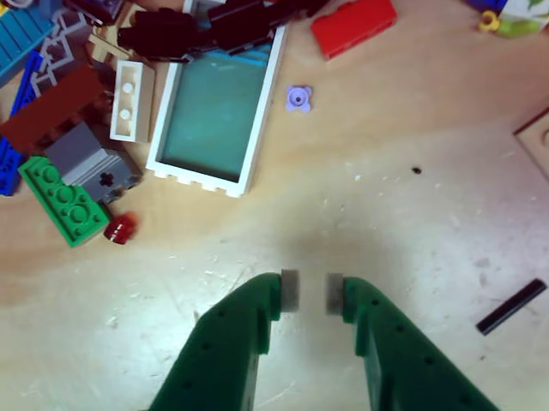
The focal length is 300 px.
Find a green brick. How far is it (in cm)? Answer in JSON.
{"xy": [53, 198], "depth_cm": 16.7}
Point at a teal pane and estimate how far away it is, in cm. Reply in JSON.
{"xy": [216, 121], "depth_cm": 16.3}
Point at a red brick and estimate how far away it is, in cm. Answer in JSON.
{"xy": [353, 25], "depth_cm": 15.0}
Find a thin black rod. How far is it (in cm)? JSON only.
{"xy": [510, 307], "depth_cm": 15.1}
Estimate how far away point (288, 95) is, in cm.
15.9
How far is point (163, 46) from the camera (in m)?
0.154
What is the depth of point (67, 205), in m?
0.168
